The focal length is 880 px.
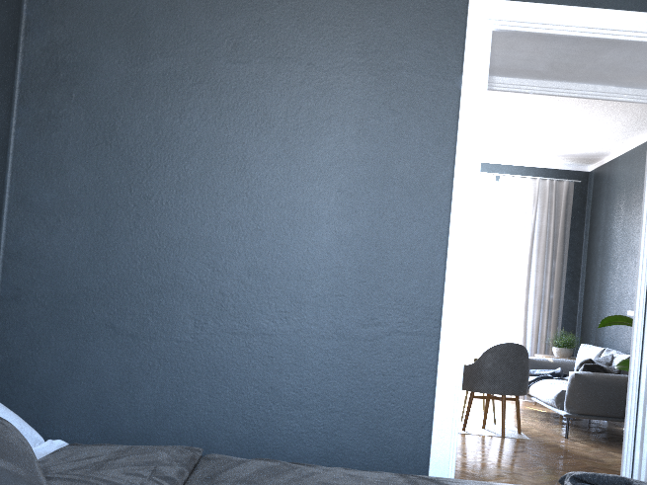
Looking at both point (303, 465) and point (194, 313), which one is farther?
point (194, 313)

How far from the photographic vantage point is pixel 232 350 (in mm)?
3446

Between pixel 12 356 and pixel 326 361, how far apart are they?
1.24m

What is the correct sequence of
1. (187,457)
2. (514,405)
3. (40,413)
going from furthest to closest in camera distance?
(514,405), (40,413), (187,457)

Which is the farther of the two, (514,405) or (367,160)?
(514,405)

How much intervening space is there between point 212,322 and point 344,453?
731 millimetres

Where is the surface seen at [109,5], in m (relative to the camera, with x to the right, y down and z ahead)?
(-0.85, -0.94, 3.55)

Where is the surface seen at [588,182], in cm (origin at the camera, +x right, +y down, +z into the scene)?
(337, -76, 1110)

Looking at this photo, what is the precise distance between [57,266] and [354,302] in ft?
3.87

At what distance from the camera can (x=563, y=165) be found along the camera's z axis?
11103 mm

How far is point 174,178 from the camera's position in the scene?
3.50 meters

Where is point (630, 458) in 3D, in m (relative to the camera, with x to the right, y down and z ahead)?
(1.53, 1.07, 4.27)

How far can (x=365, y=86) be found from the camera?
11.5ft

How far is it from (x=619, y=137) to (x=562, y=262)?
214 centimetres

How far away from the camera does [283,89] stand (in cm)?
351

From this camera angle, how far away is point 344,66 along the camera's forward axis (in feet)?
11.5

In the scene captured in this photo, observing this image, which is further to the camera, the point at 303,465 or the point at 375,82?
the point at 375,82

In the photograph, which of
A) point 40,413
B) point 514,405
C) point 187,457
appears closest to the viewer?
point 187,457

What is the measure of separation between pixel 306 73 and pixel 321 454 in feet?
4.94

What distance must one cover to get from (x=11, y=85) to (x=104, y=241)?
27.9 inches

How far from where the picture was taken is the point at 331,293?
345 cm

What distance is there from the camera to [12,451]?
150 cm

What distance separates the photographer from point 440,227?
345cm
